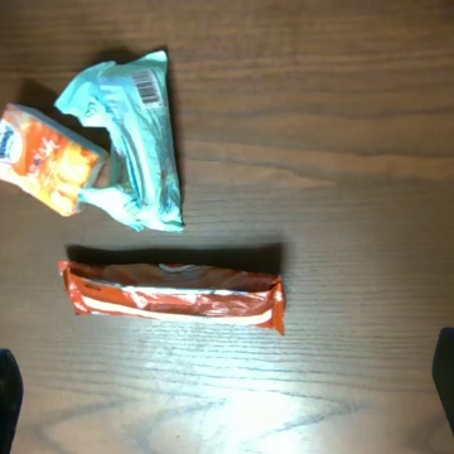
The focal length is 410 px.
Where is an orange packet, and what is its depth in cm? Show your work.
Pixel: (43, 158)
Edge pixels: (25, 190), (61, 125)
Apparent size = sqrt((61 - 25)^2 + (190 - 125)^2) = 74 px
True size ≈ 5.3 cm
Distance = focal length * true size / apparent size = 410 * 5.3 / 74 = 29.4 cm
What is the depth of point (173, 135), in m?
0.30
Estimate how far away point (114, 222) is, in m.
0.32
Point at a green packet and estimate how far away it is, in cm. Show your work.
Pixel: (115, 95)
Edge pixels: (109, 62), (125, 224)
Apparent size = sqrt((125 - 109)^2 + (224 - 62)^2) = 163 px
True size ≈ 10.6 cm
Distance = focal length * true size / apparent size = 410 * 10.6 / 163 = 26.7 cm
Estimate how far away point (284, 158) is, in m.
0.30
